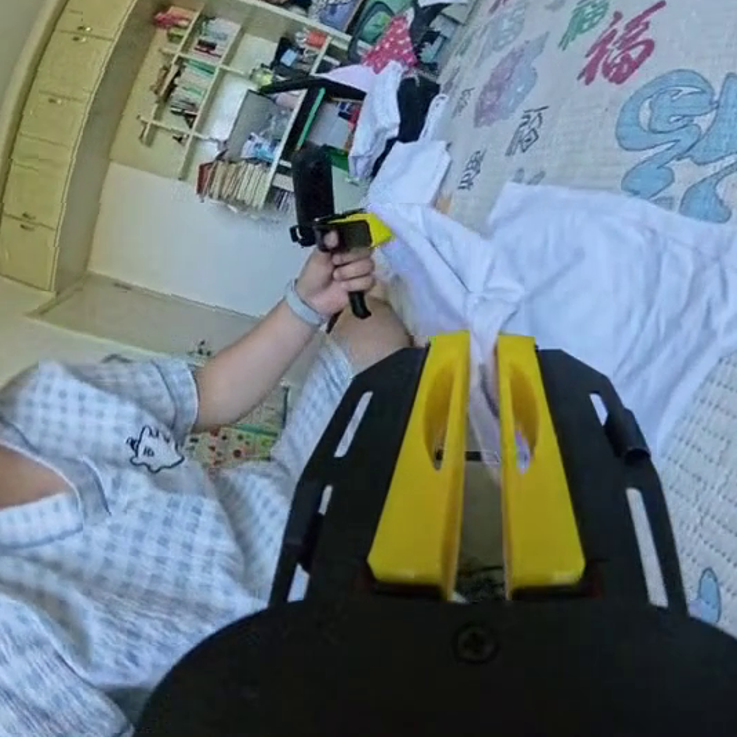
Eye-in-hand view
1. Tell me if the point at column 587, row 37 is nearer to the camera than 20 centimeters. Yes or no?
No.
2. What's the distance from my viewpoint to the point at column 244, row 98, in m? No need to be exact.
It's 2.02 meters away.
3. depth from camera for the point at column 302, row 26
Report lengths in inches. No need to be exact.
About 63 inches from the camera.
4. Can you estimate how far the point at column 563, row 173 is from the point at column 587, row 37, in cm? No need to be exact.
I get 17 centimeters.
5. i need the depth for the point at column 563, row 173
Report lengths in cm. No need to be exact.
Roughly 26 centimeters from the viewpoint.
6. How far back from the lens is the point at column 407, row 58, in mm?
Somewhere near 939 millimeters.
